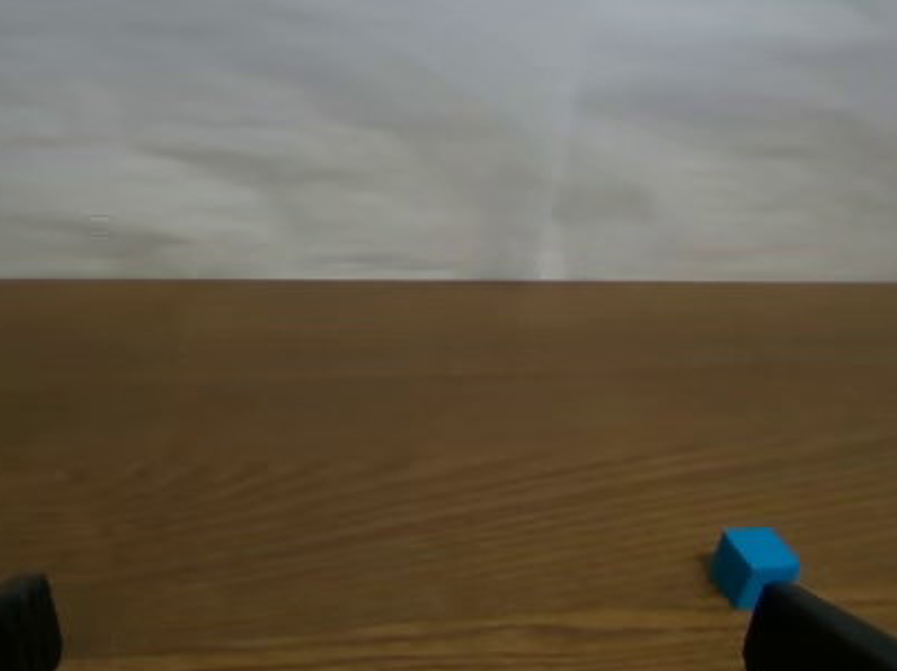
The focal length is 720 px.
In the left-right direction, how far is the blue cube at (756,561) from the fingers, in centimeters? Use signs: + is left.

-15.9

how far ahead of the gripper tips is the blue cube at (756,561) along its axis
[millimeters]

199

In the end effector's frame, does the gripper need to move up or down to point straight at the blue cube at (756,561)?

down

